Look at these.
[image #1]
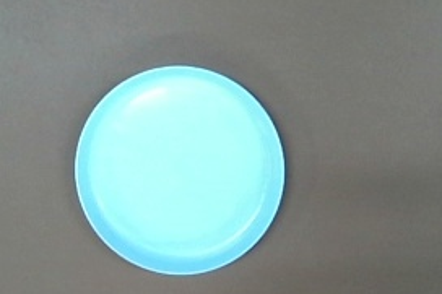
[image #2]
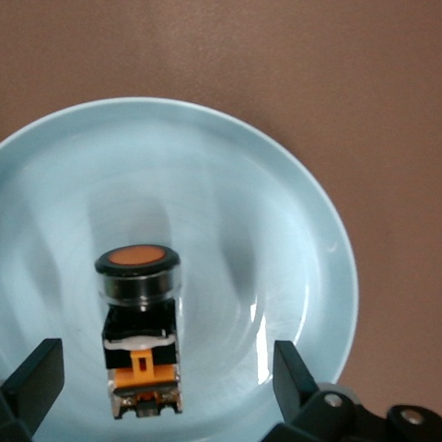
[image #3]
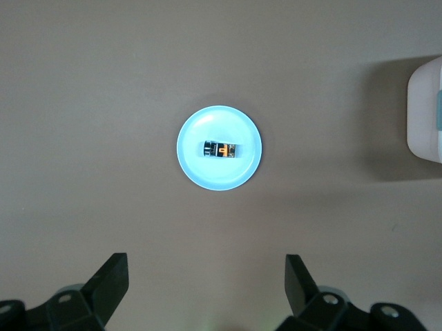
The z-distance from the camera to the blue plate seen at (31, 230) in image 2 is 0.160 m.
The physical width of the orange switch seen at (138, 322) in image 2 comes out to 0.028 m.
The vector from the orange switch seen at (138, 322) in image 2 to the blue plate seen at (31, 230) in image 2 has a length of 0.066 m.
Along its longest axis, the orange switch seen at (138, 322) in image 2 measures 0.072 m.
